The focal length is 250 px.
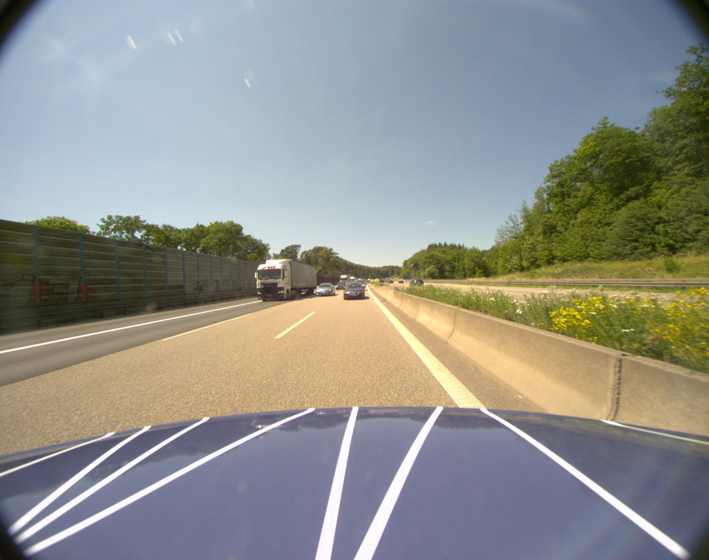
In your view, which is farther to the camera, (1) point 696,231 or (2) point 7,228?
(1) point 696,231

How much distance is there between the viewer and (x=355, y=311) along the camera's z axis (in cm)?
1328

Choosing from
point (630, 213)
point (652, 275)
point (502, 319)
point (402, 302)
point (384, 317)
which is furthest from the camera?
point (630, 213)

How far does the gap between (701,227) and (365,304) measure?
29.3 m

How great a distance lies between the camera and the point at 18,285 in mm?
11400

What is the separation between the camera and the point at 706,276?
686 inches

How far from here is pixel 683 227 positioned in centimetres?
2170

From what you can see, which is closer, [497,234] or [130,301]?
[130,301]

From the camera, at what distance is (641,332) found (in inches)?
103

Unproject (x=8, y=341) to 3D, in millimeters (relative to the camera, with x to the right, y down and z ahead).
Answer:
(-12409, 2093, 8897)

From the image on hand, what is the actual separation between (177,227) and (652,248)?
85.7 metres

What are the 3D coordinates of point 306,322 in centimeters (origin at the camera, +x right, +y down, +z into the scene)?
(-208, 165, 1044)

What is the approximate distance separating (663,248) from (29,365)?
3946cm

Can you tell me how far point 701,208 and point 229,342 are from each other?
35.7 meters

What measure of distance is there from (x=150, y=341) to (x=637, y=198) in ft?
153

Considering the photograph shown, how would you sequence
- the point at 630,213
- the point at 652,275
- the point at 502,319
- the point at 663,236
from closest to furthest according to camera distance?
the point at 502,319 < the point at 652,275 < the point at 663,236 < the point at 630,213

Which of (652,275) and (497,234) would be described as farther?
(497,234)

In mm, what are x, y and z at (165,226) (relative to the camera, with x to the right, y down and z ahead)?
(-47079, -13911, 61402)

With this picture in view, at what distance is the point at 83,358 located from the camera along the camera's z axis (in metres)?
6.23

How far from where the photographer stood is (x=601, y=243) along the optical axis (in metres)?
29.4

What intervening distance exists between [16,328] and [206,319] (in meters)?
7.90

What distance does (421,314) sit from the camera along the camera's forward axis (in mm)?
8550

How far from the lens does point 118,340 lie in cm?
830
